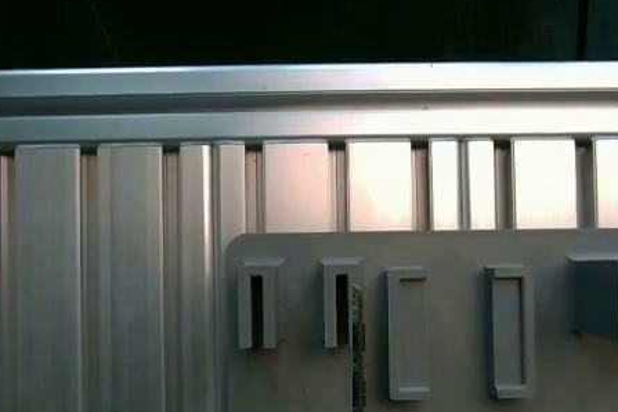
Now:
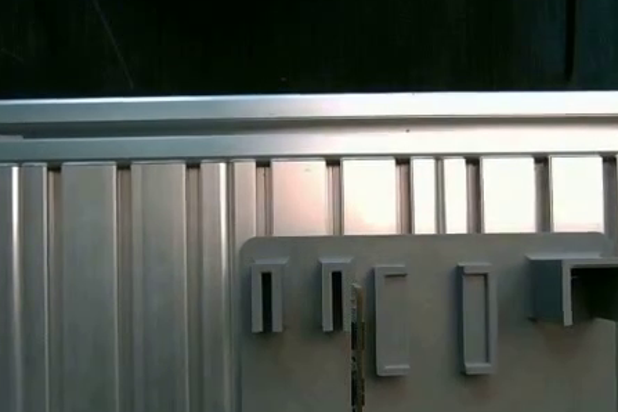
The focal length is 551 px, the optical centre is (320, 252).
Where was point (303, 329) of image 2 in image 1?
[301, 345]
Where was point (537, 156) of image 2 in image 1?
[578, 139]
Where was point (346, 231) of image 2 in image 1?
[352, 227]
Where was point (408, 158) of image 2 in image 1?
[426, 140]
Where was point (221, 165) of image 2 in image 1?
[205, 148]
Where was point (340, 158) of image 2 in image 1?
[346, 140]
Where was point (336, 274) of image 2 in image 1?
[341, 278]
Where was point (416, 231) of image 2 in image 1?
[436, 227]
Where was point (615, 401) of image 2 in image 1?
out of view
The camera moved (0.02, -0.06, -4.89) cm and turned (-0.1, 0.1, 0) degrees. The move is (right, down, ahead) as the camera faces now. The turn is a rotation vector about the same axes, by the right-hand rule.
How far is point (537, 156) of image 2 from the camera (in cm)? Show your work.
In image 1: (578, 139)
Lens distortion: small
Without the rotation = (578, 139) rotated by (0.1, -0.1, 0) degrees = (577, 138)
Disparity in x = 577 − 537 = 40 px
Pixels from centre = 577 − 320 = 257 px
Depth = (focal length × move right − pixels from centre × move ahead) / disparity = (551 × 0.02 − 257 × (-4.89)) / 40 = (11.02 − (-1256.73)) / 40 = 1267.75 / 40 = 31.7 cm
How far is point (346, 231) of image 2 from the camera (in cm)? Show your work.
In image 1: (352, 227)
Lens distortion: small
Without the rotation = (352, 227) rotated by (0.1, -0.1, 0) degrees = (351, 226)
Disparity in x = 351 − 346 = 5 px, too small to triangulate
Depth ≈ 30.7 cm
